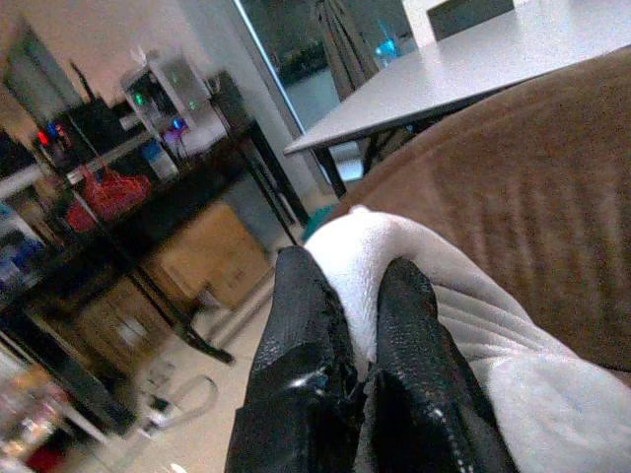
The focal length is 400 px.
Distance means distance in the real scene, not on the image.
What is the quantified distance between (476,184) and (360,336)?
0.539 meters

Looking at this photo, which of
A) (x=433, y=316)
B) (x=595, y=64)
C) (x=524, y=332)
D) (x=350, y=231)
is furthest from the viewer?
(x=595, y=64)

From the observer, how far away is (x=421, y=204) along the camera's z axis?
0.589 metres

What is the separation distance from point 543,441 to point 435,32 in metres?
1.384

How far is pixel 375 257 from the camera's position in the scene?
7.9 centimetres

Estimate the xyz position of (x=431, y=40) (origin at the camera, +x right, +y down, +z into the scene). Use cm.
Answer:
(36.1, -60.5, 125.4)

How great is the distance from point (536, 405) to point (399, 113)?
2.496 ft

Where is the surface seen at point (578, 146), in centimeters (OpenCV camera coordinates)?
(31.6, -10.5, 48.1)

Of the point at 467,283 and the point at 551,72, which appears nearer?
the point at 467,283

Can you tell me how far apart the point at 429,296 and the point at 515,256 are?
53.2 cm

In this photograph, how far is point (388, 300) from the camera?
0.232ft

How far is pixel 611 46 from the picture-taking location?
55.0 cm

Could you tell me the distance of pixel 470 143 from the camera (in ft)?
1.848

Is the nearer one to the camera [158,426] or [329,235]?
[329,235]

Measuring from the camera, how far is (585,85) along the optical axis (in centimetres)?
48.8

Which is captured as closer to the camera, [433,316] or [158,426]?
[433,316]

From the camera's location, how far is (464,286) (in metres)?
0.112

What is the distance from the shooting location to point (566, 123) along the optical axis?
491 mm

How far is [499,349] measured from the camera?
92 millimetres

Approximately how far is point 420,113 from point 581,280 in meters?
0.383

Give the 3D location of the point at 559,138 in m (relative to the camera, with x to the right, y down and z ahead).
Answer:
(0.302, -0.117, 0.495)

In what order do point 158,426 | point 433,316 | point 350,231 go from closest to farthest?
point 433,316 → point 350,231 → point 158,426

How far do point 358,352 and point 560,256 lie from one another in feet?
1.767
